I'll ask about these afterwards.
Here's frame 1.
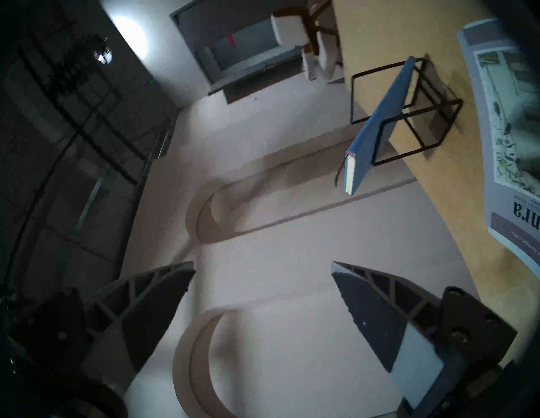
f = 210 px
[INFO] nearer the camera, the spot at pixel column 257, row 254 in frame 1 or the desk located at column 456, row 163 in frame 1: the desk located at column 456, row 163 in frame 1
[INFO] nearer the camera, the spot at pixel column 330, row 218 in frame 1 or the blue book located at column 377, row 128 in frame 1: the blue book located at column 377, row 128 in frame 1
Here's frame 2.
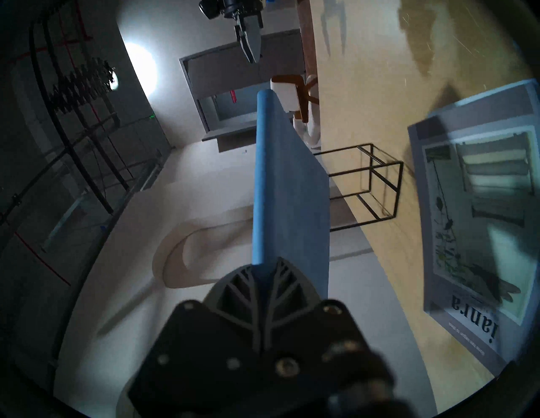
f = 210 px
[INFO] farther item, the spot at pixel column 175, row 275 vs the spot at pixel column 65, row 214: the spot at pixel column 65, row 214
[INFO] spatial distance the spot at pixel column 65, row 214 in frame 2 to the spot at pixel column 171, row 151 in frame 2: 2.38 metres
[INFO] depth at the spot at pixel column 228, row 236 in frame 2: 2.08 metres
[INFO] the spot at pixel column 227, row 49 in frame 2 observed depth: 3.10 metres
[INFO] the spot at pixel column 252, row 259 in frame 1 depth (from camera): 1.44 metres
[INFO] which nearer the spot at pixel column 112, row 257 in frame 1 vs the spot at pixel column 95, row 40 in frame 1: the spot at pixel column 95, row 40 in frame 1
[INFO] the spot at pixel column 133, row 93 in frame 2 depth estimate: 4.13 metres
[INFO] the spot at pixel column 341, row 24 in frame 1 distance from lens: 0.53 metres
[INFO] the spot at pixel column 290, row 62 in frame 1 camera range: 3.41 metres
